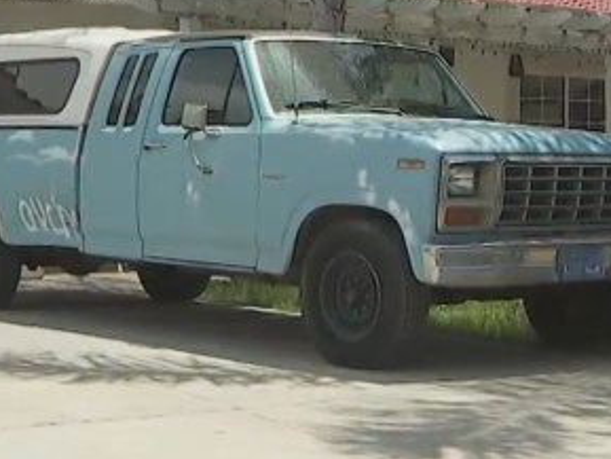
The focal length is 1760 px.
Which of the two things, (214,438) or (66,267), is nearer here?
(214,438)

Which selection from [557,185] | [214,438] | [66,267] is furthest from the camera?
[66,267]

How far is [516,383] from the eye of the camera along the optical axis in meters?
10.4

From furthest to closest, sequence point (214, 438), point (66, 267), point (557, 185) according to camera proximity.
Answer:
point (66, 267)
point (557, 185)
point (214, 438)

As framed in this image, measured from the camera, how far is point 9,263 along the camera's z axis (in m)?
13.0

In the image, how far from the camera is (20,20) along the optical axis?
56.8 feet

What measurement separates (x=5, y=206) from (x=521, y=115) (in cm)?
1112

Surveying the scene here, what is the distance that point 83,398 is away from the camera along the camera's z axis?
9.31 m

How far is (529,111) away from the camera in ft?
74.9

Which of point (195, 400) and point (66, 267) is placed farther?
point (66, 267)

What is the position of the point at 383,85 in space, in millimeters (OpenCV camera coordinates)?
(506, -934, 11456)

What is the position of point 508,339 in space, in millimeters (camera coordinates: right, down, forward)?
(1399, 755, 12403)

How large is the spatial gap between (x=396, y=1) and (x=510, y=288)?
20.3 feet

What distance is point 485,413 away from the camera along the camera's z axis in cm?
935

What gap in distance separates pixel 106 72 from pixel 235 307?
2.71 metres

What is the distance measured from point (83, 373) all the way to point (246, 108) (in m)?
2.04

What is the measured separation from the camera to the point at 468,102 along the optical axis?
11870 millimetres

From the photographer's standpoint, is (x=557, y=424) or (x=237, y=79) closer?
(x=557, y=424)

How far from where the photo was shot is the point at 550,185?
34.5 ft

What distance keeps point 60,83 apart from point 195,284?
2325 millimetres

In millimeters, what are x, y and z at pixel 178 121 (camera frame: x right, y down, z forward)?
(-830, -705, 11495)

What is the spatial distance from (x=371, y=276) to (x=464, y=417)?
1.43m

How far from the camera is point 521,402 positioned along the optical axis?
9.75 meters
